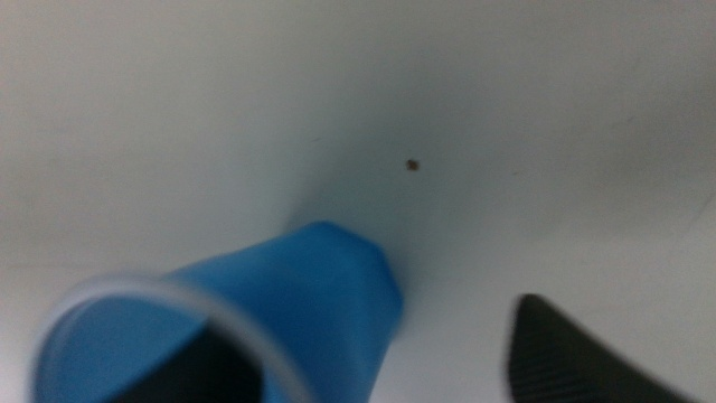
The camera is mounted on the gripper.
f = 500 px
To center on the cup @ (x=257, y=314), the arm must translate left.
